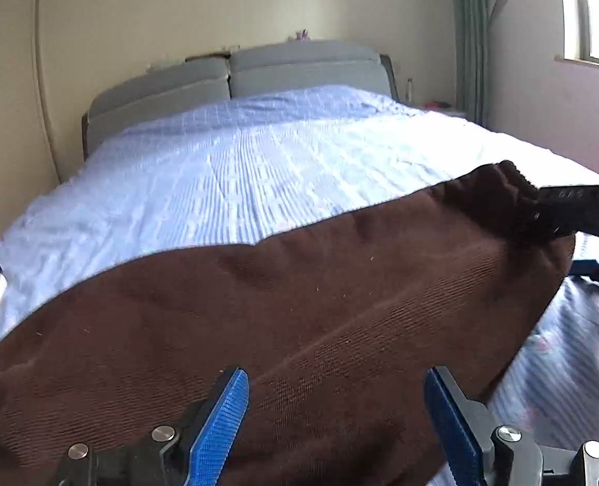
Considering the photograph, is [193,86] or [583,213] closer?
[583,213]

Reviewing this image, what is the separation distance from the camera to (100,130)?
1534mm

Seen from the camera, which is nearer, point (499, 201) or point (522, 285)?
point (522, 285)

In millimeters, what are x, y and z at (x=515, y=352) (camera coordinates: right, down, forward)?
(139, 67, 162)

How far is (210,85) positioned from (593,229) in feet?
6.01

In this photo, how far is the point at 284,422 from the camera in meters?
0.13

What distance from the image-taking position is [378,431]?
125 millimetres

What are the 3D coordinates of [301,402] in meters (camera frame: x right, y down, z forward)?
(0.000, 0.075, 0.139)

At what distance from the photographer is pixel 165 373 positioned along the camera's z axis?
0.507 feet

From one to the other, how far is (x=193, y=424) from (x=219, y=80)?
1876mm

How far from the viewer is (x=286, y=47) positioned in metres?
1.65

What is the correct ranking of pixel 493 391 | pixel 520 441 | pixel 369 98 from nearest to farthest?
pixel 520 441, pixel 493 391, pixel 369 98

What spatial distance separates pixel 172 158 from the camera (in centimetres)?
75.7

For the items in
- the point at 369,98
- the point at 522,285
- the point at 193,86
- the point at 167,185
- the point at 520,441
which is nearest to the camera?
the point at 520,441

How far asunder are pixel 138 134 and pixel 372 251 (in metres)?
1.46

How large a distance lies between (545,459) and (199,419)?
0.312 feet

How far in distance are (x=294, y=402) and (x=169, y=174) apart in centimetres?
58.8

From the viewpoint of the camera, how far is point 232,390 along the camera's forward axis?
9.4cm

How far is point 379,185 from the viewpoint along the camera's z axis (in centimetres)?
43.3

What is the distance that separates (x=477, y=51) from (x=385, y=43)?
618mm

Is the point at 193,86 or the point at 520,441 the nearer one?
the point at 520,441

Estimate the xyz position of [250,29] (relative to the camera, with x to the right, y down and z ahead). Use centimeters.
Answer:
(-35.2, -139.4, 171.6)

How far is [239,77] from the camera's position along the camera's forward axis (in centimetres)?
162.3
